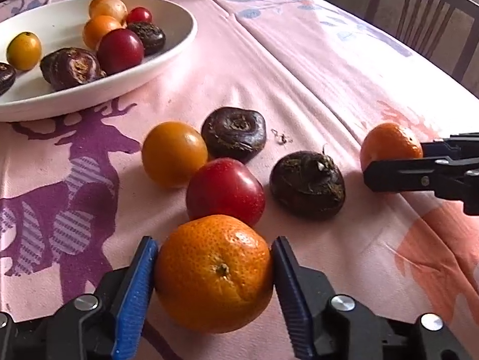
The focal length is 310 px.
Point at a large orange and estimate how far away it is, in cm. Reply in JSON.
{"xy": [213, 274], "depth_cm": 9.8}
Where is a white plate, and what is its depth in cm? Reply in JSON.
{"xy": [56, 24], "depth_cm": 32.5}
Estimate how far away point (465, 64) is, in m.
0.610
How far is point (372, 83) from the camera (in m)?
0.280
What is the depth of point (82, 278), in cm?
13.8
